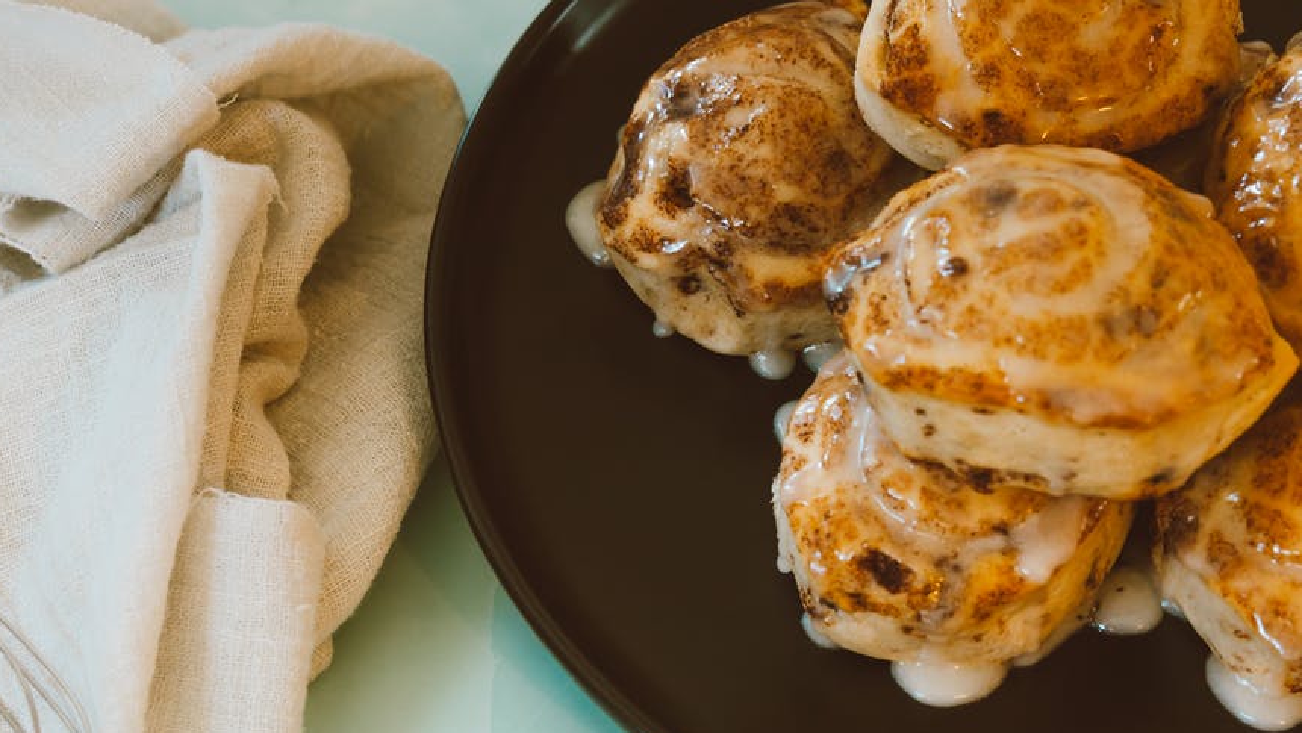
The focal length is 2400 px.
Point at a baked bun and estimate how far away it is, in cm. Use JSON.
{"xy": [1055, 324], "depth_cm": 38.1}
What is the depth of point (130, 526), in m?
0.432
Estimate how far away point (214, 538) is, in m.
0.441
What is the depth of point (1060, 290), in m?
0.382
